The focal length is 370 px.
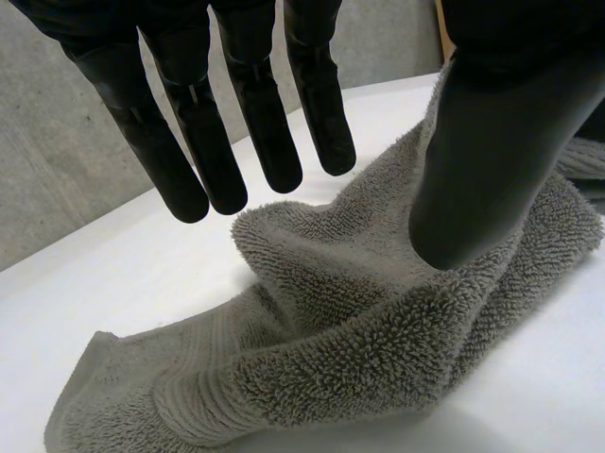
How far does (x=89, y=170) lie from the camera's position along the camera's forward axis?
2.065 feet

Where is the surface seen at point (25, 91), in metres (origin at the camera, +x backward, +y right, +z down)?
(-0.557, -0.422, -0.211)

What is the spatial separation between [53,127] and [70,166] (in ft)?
0.21

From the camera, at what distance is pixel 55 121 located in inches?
23.13

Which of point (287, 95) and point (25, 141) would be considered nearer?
point (25, 141)

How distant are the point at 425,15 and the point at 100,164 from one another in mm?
1088

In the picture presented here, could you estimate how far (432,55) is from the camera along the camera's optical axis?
1.24m

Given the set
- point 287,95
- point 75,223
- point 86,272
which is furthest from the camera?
point 287,95

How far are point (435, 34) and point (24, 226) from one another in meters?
1.27

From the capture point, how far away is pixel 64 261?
51.3 cm

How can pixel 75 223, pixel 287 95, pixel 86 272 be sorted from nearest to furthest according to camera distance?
1. pixel 86 272
2. pixel 75 223
3. pixel 287 95

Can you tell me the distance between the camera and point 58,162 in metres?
0.60

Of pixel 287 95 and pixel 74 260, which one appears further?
pixel 287 95

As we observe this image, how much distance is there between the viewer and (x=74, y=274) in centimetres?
46.1

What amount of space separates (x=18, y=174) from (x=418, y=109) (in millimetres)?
621

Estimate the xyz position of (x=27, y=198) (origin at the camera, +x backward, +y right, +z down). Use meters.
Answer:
(-0.580, -0.434, -0.049)

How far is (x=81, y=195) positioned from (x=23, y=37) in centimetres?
24.5

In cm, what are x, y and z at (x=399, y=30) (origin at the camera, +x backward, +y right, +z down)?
(-110.7, 28.8, -59.9)

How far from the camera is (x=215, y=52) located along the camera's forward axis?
74.2 centimetres

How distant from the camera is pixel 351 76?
1004 mm

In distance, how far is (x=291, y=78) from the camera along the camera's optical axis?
877 mm

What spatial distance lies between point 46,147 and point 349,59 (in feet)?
2.44
